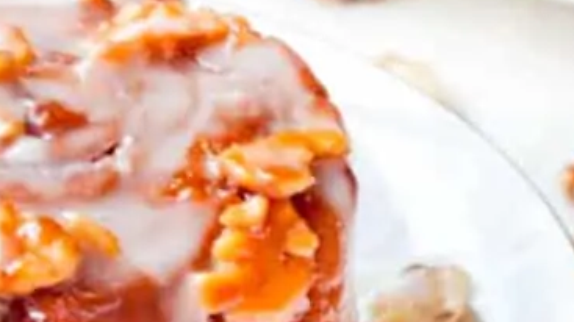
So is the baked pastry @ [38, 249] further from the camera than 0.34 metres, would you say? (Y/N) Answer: Y.
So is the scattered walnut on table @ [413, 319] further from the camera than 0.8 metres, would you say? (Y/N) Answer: N.
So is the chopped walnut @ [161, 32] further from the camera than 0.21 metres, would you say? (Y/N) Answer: Y.
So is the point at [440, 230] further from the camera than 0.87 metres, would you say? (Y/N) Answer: N.
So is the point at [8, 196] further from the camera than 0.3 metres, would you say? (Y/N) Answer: Y.
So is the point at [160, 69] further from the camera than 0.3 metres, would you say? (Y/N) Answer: Y.
